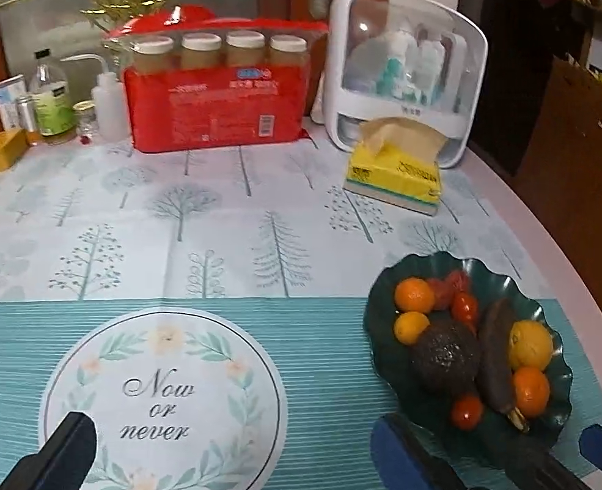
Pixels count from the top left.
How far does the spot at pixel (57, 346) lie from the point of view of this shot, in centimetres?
Around 28.0cm

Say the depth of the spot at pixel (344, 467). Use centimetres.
Around 24.2cm

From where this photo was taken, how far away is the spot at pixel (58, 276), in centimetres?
Around 34.6cm

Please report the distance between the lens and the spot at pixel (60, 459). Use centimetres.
Around 6.9cm

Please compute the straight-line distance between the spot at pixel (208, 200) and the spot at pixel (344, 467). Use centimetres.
Around 36.1cm

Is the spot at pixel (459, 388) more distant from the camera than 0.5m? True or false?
False

